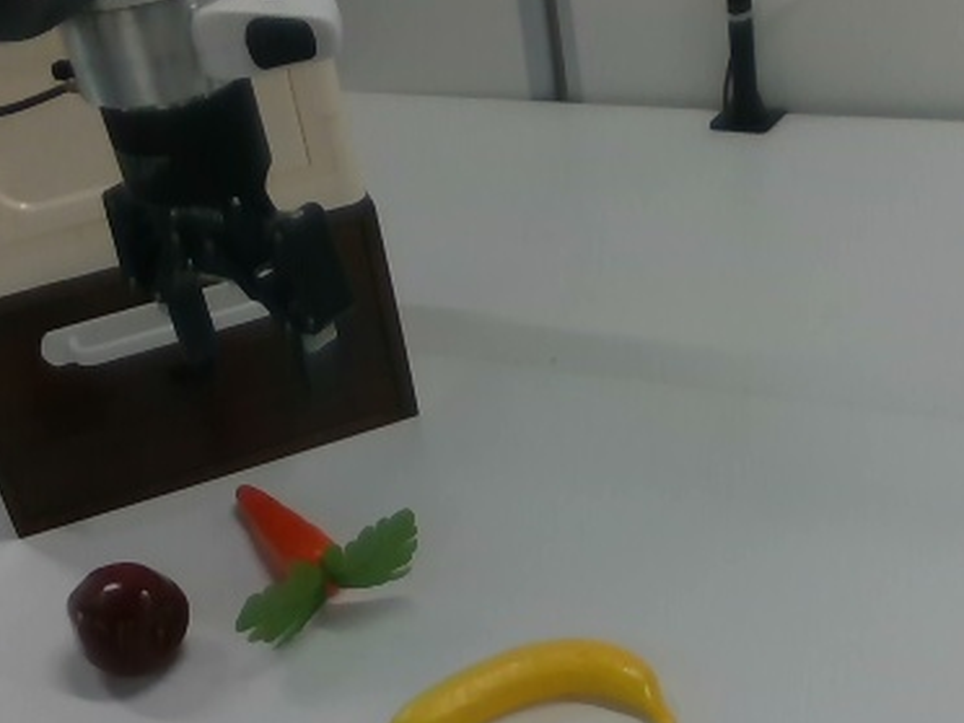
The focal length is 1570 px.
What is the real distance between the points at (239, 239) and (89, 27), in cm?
12.8
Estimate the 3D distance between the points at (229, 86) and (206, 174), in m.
0.050
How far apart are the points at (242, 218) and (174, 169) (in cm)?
4.2
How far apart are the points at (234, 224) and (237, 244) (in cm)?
1.2
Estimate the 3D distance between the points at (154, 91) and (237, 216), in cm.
7.8
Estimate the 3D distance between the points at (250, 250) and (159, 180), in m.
0.058
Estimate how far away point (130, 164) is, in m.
0.773
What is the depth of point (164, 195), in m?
0.774
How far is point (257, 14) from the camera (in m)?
0.737
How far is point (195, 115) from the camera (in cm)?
75.8
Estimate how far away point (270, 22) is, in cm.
74.0
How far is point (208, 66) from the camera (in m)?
0.738
